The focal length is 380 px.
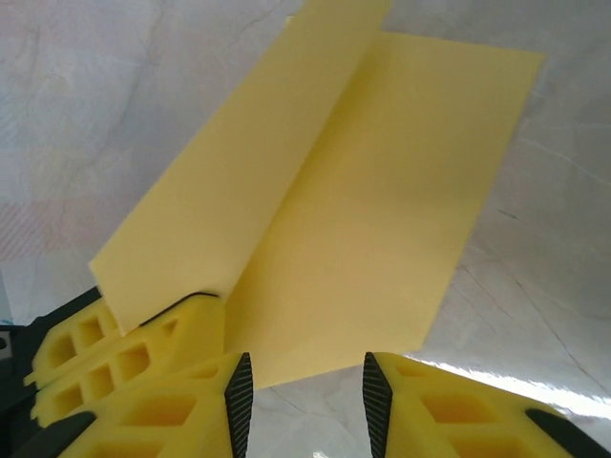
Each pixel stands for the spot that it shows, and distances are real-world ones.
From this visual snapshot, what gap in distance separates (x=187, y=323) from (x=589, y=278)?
11.8 cm

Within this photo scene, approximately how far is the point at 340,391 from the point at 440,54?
134 millimetres

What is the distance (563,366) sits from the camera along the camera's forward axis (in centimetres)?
10.5

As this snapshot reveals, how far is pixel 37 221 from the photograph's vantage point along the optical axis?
38.5 cm

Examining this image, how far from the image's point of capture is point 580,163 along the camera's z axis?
95mm

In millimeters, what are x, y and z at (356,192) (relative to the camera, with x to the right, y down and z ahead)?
(20, -14, 135)

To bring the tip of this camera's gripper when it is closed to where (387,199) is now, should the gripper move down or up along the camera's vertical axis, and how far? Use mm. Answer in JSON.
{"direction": "up", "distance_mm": 46}

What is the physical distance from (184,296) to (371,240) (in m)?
0.07

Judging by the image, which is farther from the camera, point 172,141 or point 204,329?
point 172,141

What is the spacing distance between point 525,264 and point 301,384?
112mm

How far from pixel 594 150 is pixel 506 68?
0.03 meters

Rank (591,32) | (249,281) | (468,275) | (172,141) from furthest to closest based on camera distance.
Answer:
(172,141)
(249,281)
(468,275)
(591,32)

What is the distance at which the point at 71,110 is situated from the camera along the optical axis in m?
0.28

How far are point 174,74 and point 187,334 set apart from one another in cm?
13.9

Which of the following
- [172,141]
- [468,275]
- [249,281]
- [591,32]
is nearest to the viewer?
[591,32]

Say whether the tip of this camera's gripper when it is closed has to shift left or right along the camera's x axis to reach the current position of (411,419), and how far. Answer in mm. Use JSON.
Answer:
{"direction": "right", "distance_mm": 16}

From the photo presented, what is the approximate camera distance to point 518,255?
108mm

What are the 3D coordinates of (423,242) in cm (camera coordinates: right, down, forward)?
(4.1, 0.4, 12.5)

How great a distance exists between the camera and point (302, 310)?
16.0cm

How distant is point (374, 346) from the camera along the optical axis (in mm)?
144

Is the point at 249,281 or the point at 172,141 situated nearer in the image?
the point at 249,281

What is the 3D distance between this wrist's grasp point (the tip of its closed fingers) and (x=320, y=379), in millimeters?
81

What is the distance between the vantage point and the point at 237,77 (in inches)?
6.54

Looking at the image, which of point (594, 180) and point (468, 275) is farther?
point (468, 275)

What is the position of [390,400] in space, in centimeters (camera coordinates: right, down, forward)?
(1.6, 3.0, 6.6)

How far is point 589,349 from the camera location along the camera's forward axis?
0.10 m

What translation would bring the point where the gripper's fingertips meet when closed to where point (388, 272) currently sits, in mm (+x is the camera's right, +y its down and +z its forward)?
(30, -20, 42)
